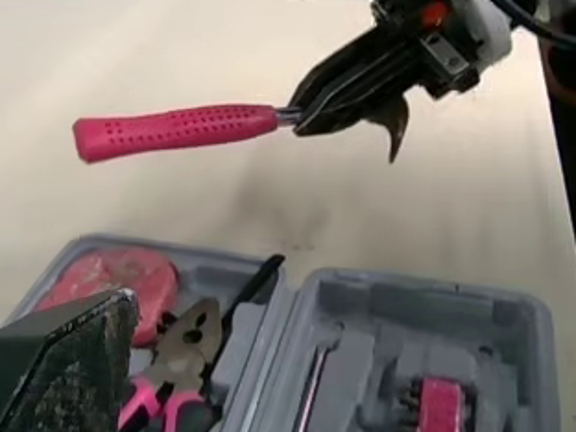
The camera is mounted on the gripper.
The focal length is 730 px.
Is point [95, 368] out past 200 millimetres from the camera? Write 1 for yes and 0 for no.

0

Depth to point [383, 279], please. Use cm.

about 34.6 centimetres

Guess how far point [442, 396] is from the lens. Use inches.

about 11.4 inches

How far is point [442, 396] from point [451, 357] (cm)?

about 2.3 centimetres

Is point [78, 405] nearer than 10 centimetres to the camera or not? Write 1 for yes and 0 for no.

1

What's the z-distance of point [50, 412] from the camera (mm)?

about 73 millimetres

